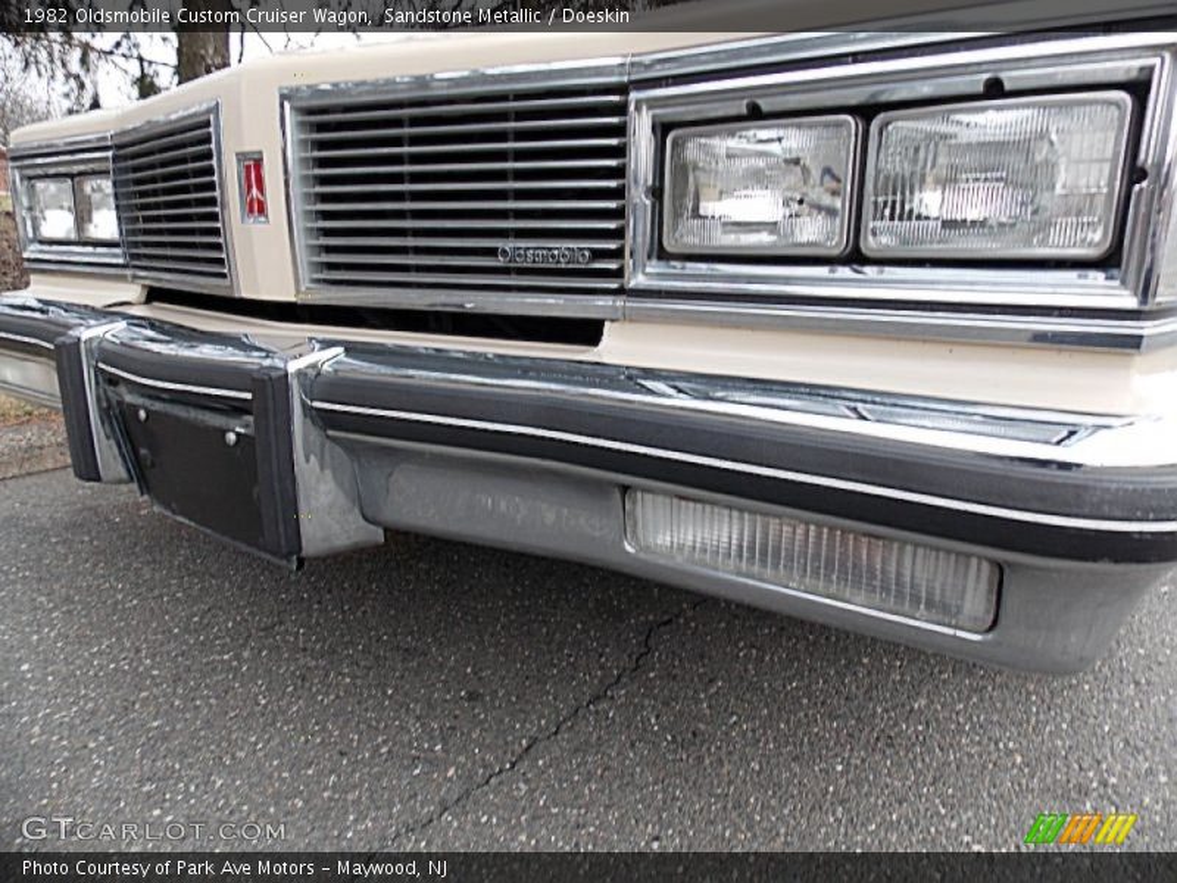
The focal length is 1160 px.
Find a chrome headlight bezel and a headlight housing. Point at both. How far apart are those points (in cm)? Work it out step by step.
Chrome headlight bezel: at (996, 243), depth ≈ 73.8 cm
Headlight housing: at (998, 178), depth ≈ 73.0 cm
Gap across the image ≈ 3.9 cm
Depth gap = 73.8 - 73.0 = 0.8 cm
Straight-line distance = √(gap across the image² + depth gap²) = √(3.9² + 0.8²) = 4.0 cm
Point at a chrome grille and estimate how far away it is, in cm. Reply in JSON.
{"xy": [465, 197], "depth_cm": 94.1}
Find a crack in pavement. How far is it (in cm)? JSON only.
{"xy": [556, 727], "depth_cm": 101.4}
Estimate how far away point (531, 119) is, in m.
0.89
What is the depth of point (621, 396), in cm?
79.2
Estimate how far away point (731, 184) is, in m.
0.82
